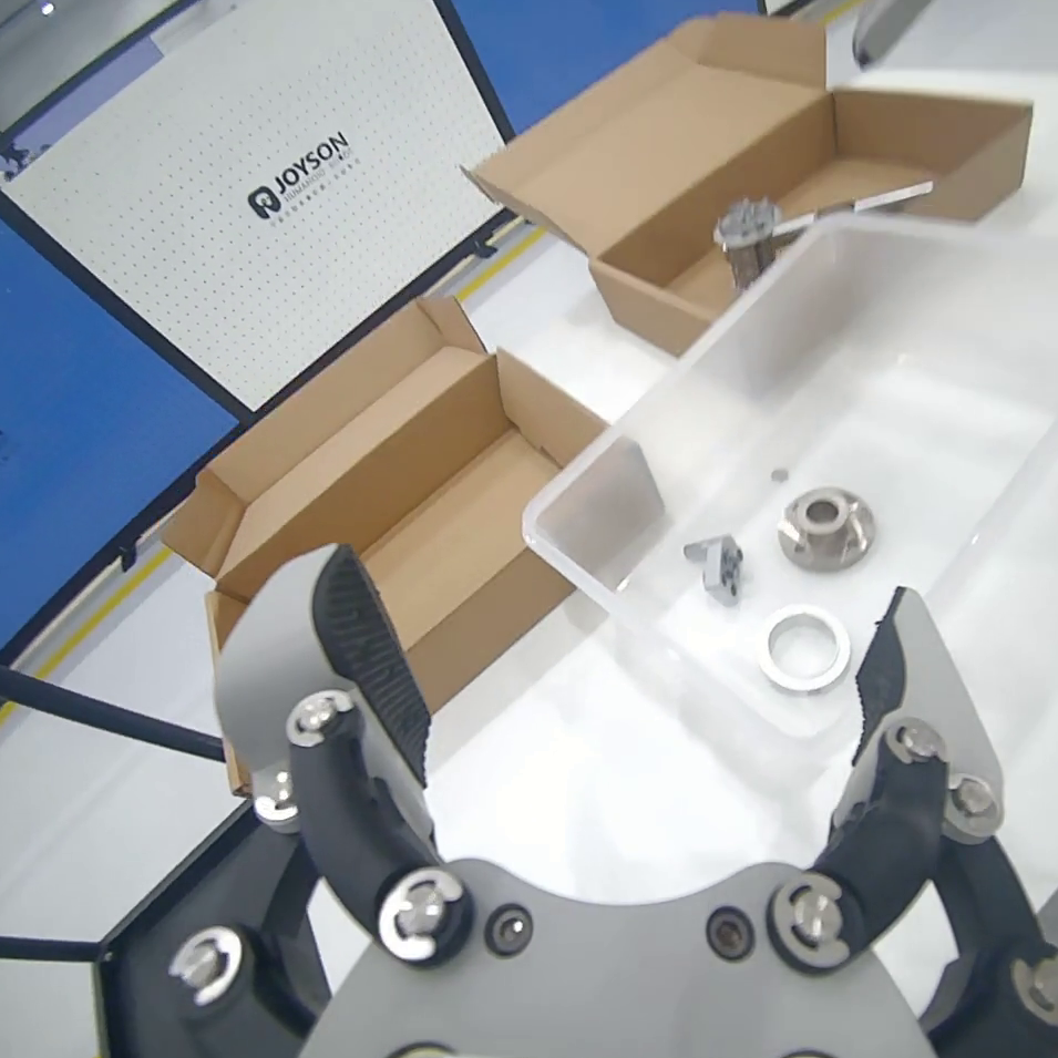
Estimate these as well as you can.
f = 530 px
**Question:** Would the metal flanged bushing located at (827, 530) go between two walls 9.8 cm apart? Reply YES or NO.
**Answer:** YES

